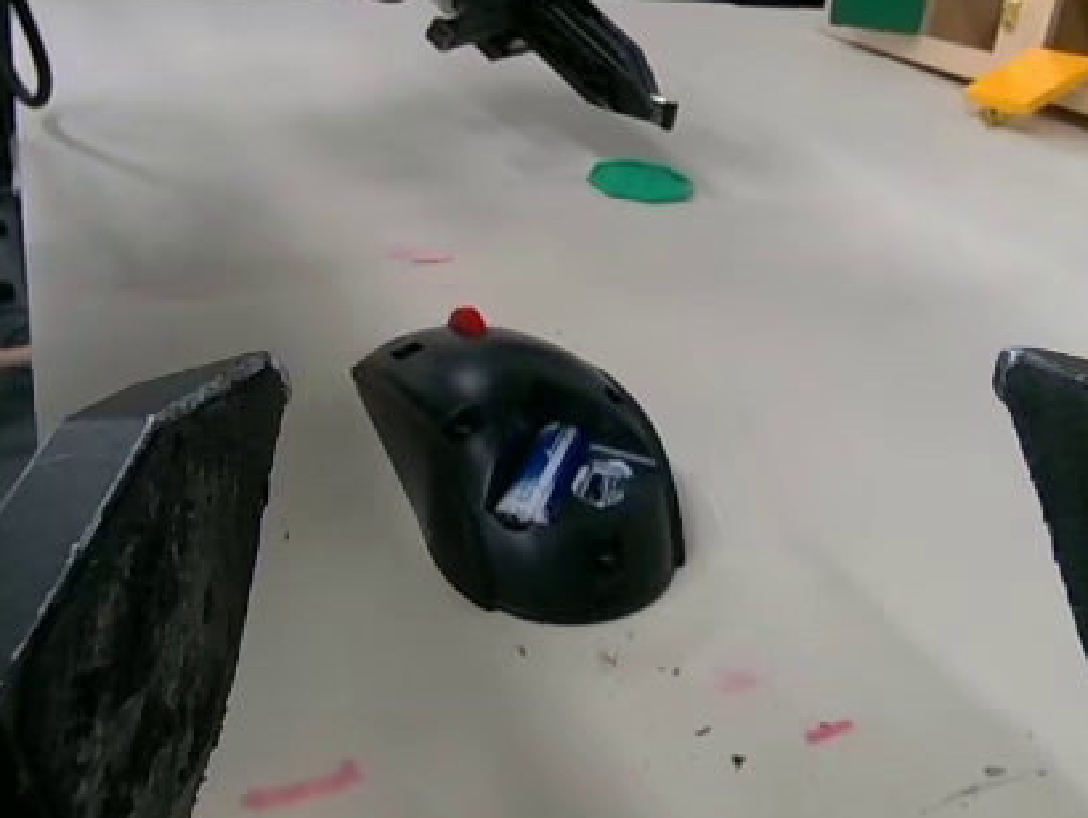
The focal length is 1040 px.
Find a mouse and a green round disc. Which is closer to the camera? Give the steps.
Mouse: pixel (529, 460), depth: about 24.0 cm
Green round disc: pixel (624, 179), depth: about 47.3 cm
Comparison: 24.0 < 47.3
Closer to the camera: mouse
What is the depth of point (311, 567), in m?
0.23
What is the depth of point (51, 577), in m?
0.06
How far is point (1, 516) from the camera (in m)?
0.07
